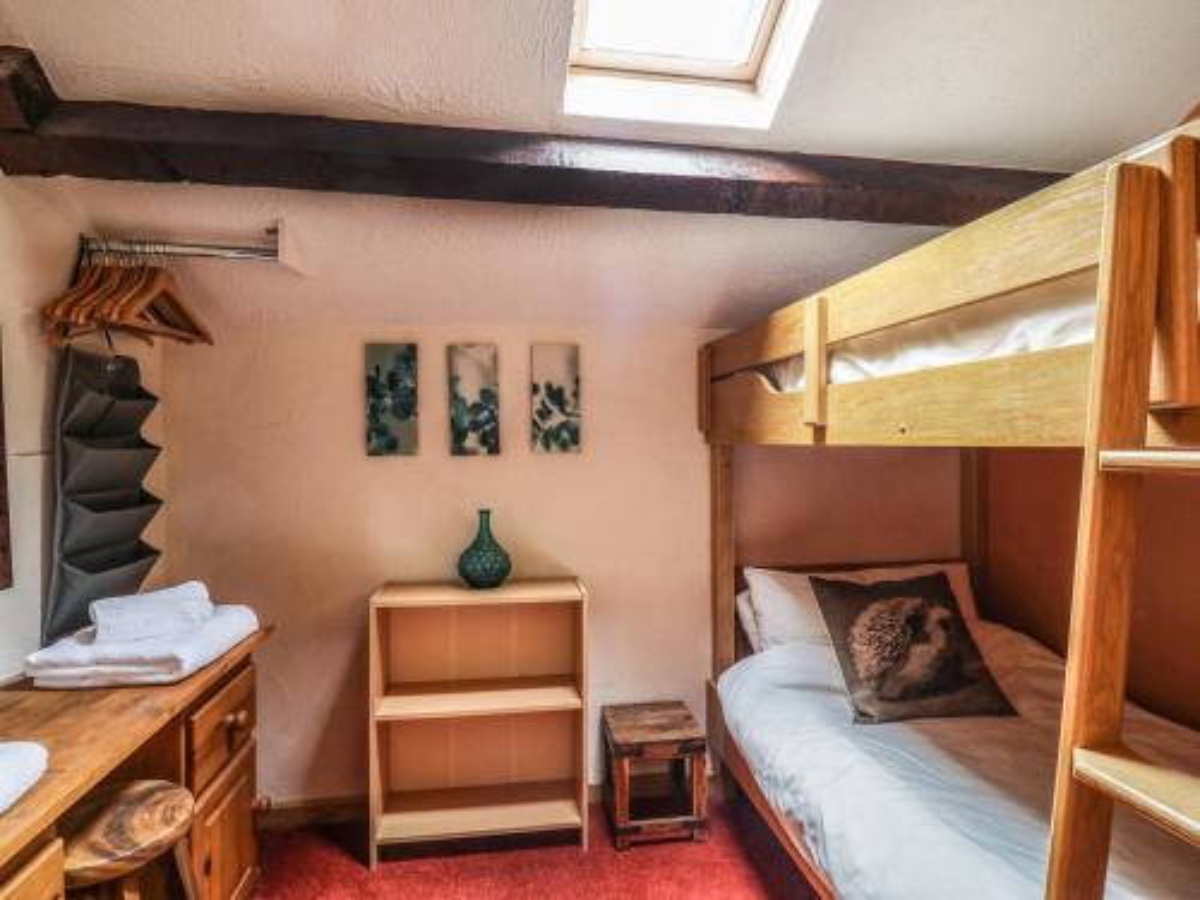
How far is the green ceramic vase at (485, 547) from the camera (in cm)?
224.0
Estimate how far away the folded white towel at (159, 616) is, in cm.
163.1
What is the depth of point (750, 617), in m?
2.399
